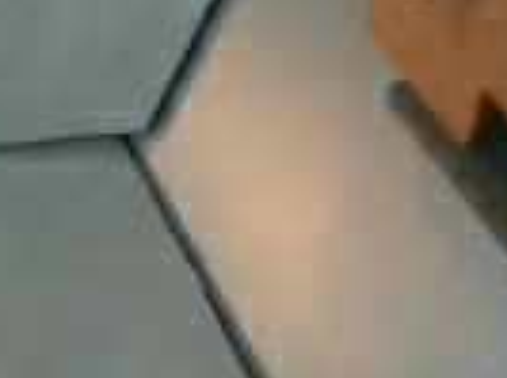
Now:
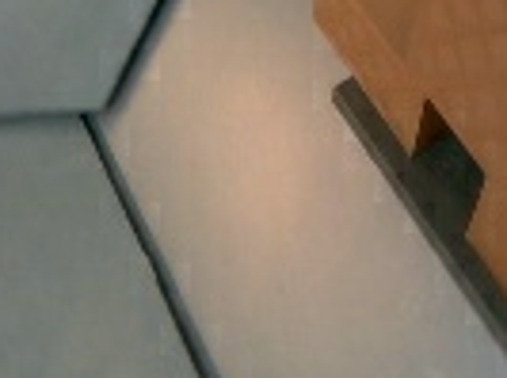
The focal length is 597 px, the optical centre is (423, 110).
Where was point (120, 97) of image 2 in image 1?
[162, 118]
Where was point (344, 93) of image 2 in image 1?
[401, 97]
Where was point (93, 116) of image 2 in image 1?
[135, 138]
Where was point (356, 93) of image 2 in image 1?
[411, 95]
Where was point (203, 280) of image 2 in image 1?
[251, 288]
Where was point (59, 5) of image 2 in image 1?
[106, 31]
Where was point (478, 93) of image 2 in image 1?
out of view
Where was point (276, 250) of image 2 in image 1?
[325, 253]
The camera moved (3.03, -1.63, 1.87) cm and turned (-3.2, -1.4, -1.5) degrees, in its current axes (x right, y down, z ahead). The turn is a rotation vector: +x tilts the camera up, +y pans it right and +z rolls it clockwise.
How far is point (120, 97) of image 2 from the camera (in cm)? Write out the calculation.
Same point in image 1: (162, 118)
Lens distortion: small
Without the rotation = (162, 118) rotated by (3.2, 1.4, 1.5) degrees = (179, 78)
Parallax in x = 179 − 120 = 59 px
Pixels from centre = 179 − 423 = -244 px
Depth = (focal length × move right − pixels from centre × move ahead) / parallax = (597 × 3.03 − (-244) × 1.87) / 59 = (1808.91 − (-456.28)) / 59 = 2265.19 / 59 = 38.4 cm
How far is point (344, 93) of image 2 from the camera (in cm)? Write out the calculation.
Same point in image 1: (401, 97)
Lens distortion: small
Without the rotation = (401, 97) rotated by (3.2, 1.4, 1.5) degrees = (416, 63)
Parallax in x = 416 − 344 = 72 px
Pixels from centre = 416 − 423 = -7 px
Depth = (focal length × move right − pixels from centre × move ahead) / parallax = (597 × 3.03 − (-7) × 1.87) / 72 = (1808.91 − (-13.09)) / 72 = 1822 / 72 = 25.3 cm
